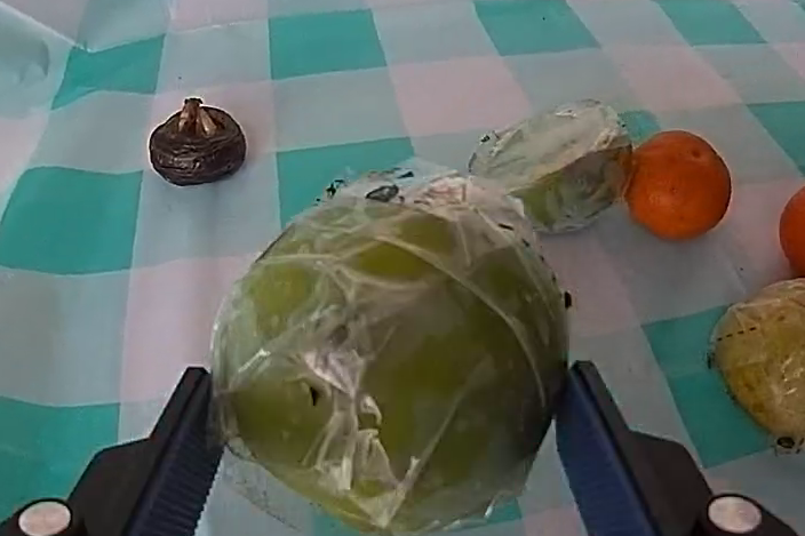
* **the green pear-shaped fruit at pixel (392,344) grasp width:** 5.3 centimeters.
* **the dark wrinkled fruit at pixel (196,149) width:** 3.7 centimeters.
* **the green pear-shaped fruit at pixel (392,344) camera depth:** 9.6 centimeters.
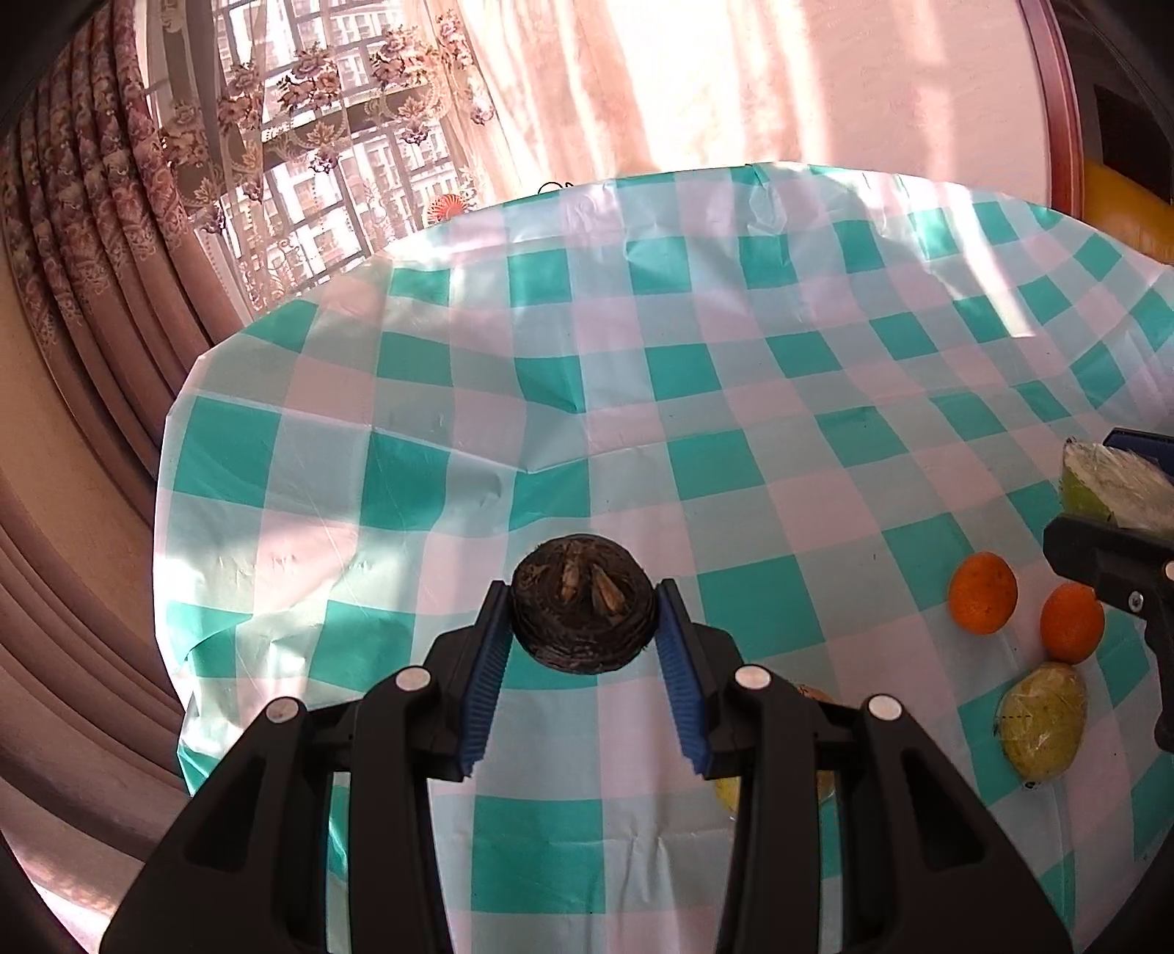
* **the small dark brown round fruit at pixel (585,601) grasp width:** 3.6 centimeters.
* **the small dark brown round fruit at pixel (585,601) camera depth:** 10.5 centimeters.
